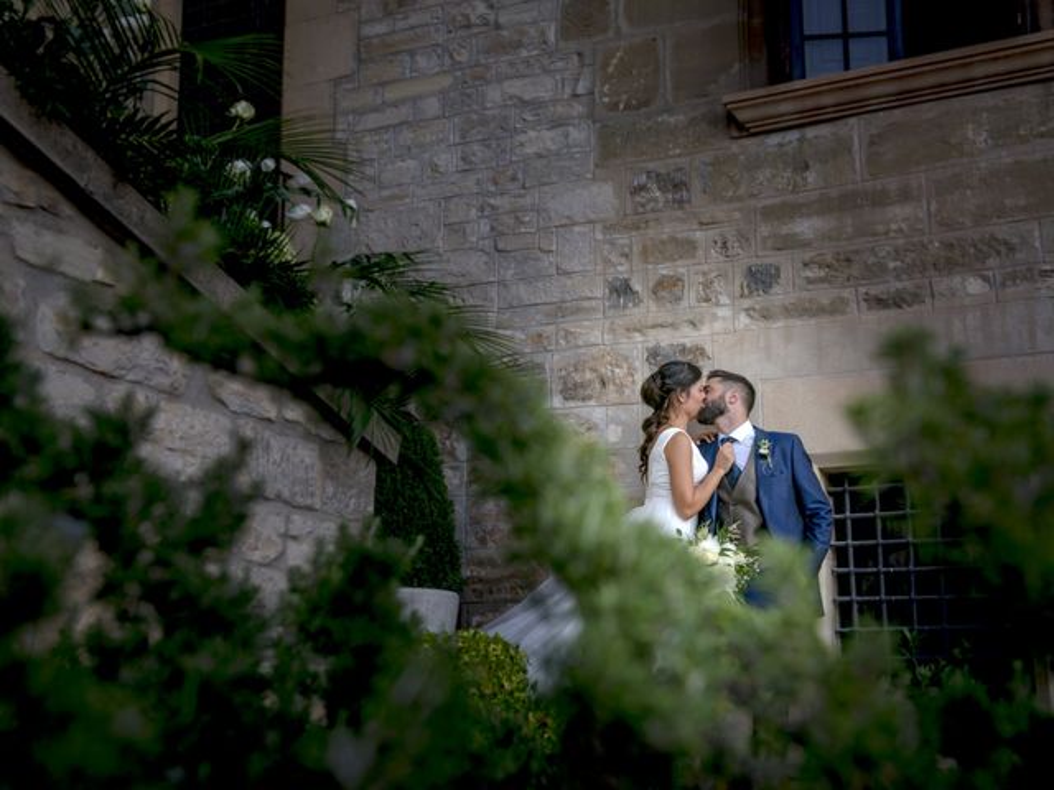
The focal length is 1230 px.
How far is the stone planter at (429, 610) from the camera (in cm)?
542.6
